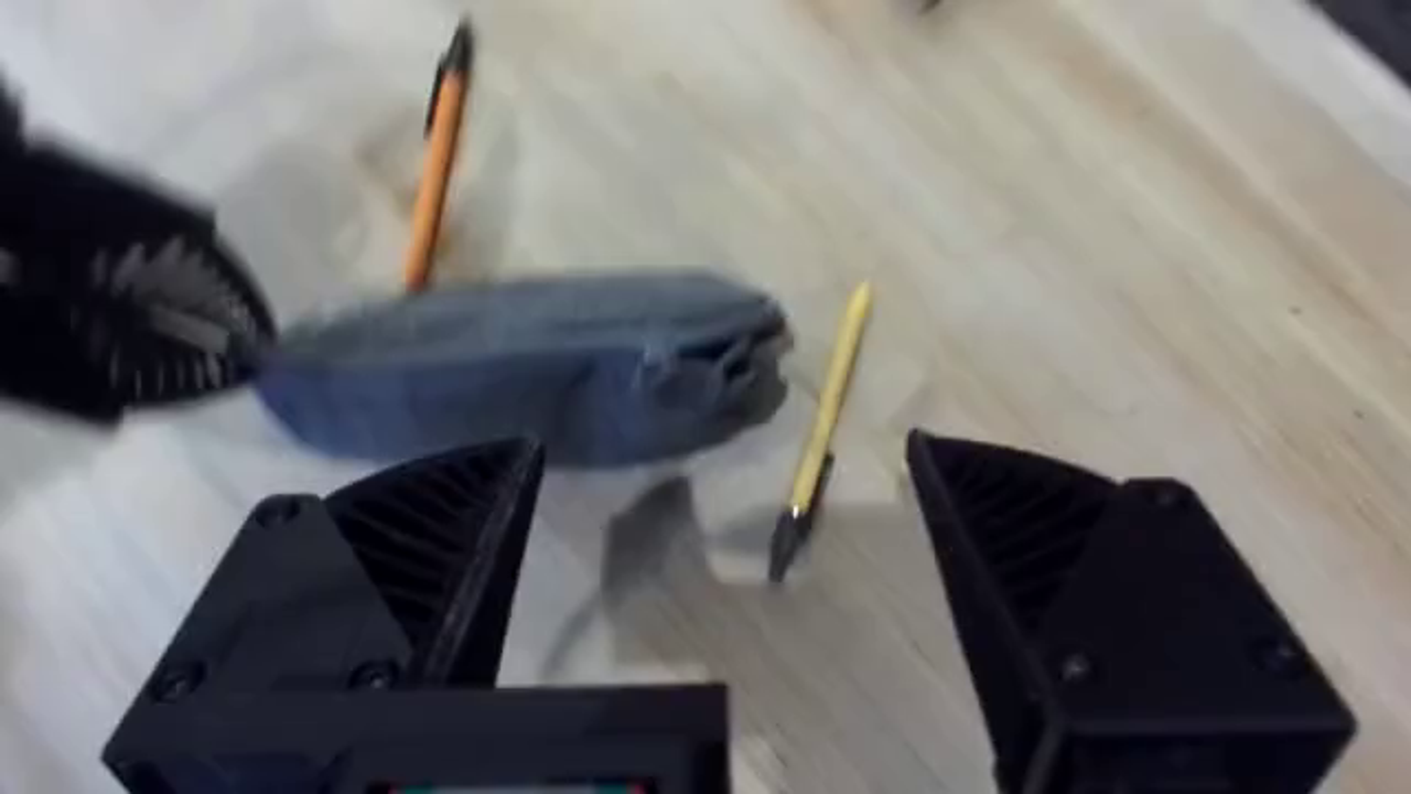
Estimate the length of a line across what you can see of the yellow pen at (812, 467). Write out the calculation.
Real size ≈ 14.5 cm
Edge pixels: (776, 582), (870, 285)
Apparent size = √((870 - 776)² + (582 - 285)²) = 312 px
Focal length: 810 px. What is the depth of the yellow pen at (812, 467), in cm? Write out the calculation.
Distance = focal length · real size / apparent size = 810 · 14.5 / 312 = 37.6 cm
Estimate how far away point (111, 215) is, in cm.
26.2
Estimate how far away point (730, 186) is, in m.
0.402
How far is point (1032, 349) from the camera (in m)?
0.381
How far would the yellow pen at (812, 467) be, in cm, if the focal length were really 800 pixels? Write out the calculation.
Distance = focal length · real size / apparent size = 800 · 14.5 / 312 = 37.2 cm
